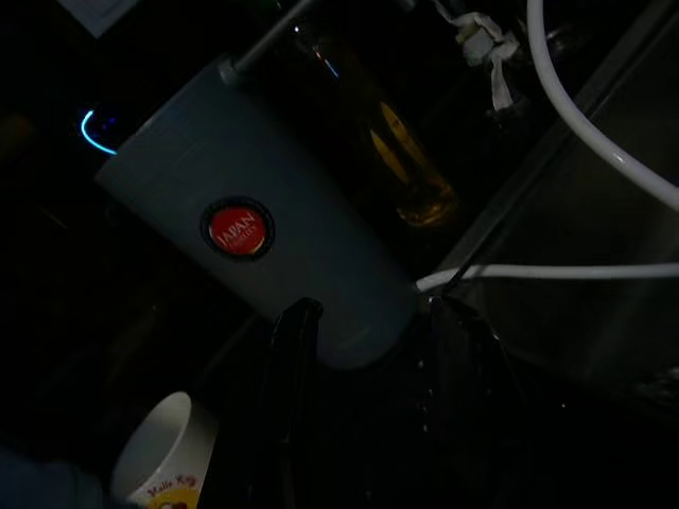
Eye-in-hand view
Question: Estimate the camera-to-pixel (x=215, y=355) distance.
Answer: around 44.7 cm

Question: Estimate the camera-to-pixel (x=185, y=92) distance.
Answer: around 23.1 cm

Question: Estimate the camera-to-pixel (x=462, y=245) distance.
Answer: around 39.1 cm

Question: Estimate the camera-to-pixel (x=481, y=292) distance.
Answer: around 36.0 cm

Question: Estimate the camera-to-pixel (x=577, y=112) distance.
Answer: around 25.3 cm

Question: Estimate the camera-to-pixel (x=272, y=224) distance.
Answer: around 26.8 cm

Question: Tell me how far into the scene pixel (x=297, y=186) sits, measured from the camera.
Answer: around 27.6 cm

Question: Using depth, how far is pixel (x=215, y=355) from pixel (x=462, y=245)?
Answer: around 27.2 cm

